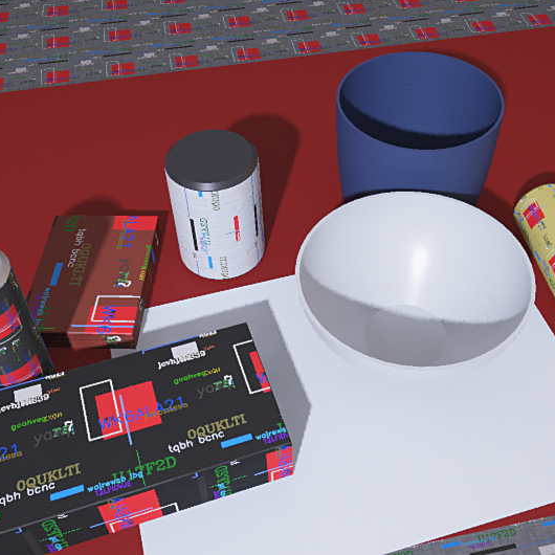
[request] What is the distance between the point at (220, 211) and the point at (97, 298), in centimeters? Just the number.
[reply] 12.5
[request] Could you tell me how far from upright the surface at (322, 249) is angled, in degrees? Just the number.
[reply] 21
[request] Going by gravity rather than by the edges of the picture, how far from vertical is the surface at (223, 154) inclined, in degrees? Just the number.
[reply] 90
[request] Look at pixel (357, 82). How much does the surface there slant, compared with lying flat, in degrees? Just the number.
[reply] 89
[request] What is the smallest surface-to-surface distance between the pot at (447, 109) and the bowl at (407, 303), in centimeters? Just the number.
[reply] 1.5
